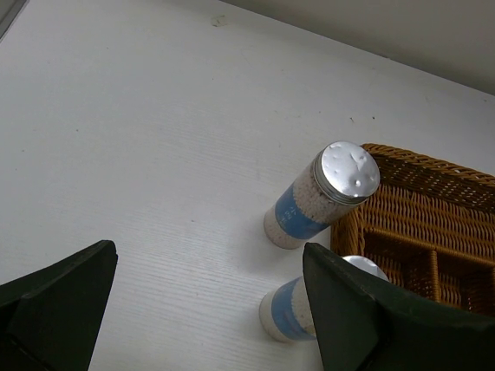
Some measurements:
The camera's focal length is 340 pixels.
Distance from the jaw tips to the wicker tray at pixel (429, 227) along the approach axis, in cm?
19.8 cm ahead.
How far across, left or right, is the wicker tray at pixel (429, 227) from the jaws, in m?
0.293 m to the right, more or less.
